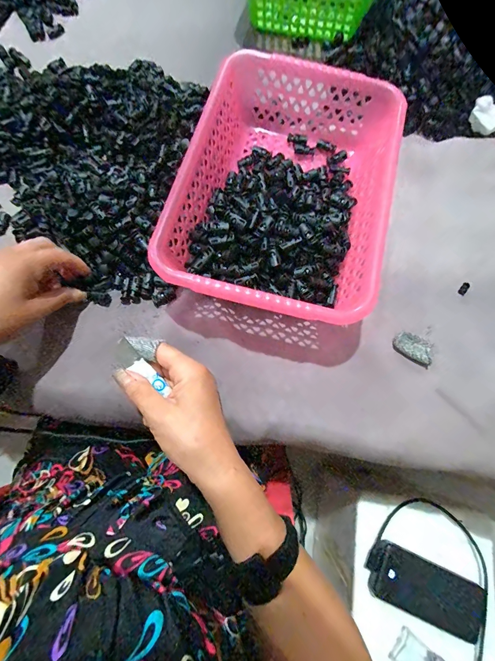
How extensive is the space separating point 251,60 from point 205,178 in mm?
150

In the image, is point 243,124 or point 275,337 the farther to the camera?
point 243,124

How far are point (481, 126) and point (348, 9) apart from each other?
0.831ft

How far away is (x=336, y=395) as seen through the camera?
0.33m

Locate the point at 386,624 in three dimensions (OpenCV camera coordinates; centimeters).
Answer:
(20.9, 44.3, 46.9)

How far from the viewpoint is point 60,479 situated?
0.39 meters

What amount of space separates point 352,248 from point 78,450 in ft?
1.41

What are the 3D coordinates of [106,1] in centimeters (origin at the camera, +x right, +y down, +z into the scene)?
(-24.9, -58.2, 55.0)

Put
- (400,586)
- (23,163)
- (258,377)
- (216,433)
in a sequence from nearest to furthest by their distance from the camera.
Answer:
(216,433) < (258,377) < (23,163) < (400,586)

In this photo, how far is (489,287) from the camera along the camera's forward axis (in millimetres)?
365

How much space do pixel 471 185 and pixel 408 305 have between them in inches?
6.91

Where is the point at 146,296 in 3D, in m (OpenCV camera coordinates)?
(-0.119, -0.040, 0.364)

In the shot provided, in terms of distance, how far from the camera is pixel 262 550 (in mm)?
245

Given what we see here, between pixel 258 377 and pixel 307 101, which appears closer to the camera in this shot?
pixel 258 377

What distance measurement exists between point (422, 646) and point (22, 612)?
557 millimetres

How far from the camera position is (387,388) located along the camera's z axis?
335 millimetres

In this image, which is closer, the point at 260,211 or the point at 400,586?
the point at 260,211

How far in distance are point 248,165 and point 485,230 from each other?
1.001 feet

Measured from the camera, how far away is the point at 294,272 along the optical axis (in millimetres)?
333

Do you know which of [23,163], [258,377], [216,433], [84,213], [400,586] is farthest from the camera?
[400,586]

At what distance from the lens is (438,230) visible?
1.272ft

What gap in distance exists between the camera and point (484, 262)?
1.225 ft

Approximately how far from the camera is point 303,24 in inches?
18.65
